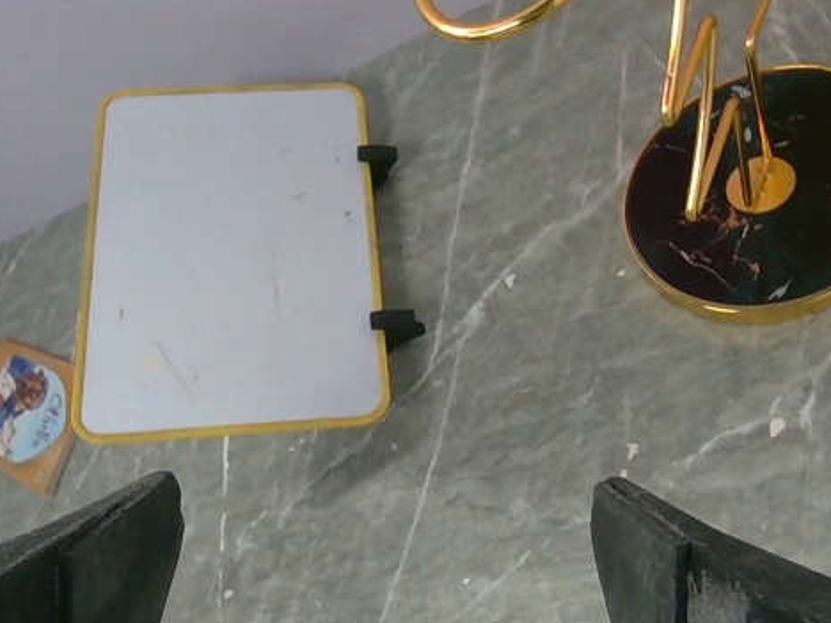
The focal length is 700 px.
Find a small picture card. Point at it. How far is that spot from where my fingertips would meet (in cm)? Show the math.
Where the fingertips would meet: at (398, 482), depth ≈ 14.9 cm
Small picture card: at (15, 425), depth ≈ 73.1 cm
Ahead = object depth - fingertip depth = 73.1 - 14.9 = 58.2 cm
Right of the fingertips ≈ -41.6 cm
Down from the fingertips ≈ 0.6 cm
Straight-line distance = √(ahead² + right² + down²) = √(58.2² + (-41.6)² + 0.6²) = 71.5 cm
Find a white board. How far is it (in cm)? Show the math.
Pixel: (231, 293)
Edge pixels: (83, 269), (375, 250)
Size in pixels = √((375 - 83)² + (269 - 250)²) = 293 px
Actual size ≈ 21.1 cm
Depth = focal length × actual size / size in pixels = 700 × 21.1 / 293 = 50.4 cm
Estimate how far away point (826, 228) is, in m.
0.370
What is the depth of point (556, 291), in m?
0.463
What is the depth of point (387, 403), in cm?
47.5
